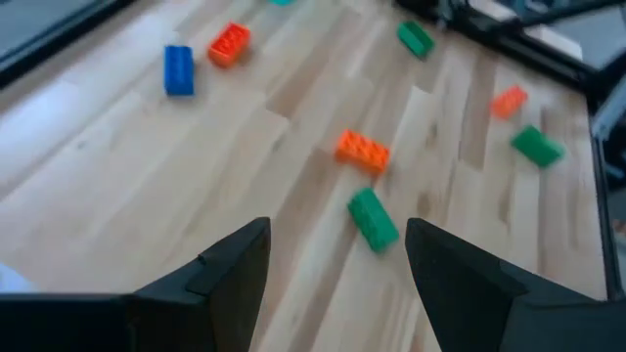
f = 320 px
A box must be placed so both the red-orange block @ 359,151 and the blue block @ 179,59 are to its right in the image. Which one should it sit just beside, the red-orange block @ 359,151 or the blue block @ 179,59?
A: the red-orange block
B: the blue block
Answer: B
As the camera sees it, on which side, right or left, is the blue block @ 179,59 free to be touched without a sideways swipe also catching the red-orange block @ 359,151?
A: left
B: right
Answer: A
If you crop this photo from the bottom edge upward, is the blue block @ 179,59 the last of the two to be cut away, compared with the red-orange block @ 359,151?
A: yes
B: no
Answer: A
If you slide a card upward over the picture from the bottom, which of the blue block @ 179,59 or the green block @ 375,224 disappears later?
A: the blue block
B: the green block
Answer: A
